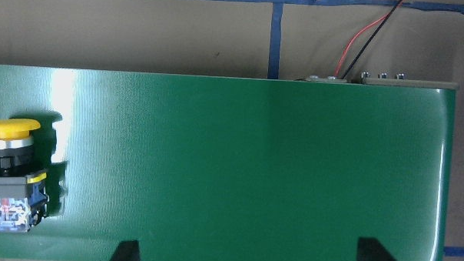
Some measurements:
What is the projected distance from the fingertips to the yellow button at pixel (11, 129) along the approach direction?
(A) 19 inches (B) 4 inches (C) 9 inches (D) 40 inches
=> B
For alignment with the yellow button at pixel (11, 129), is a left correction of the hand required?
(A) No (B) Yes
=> B
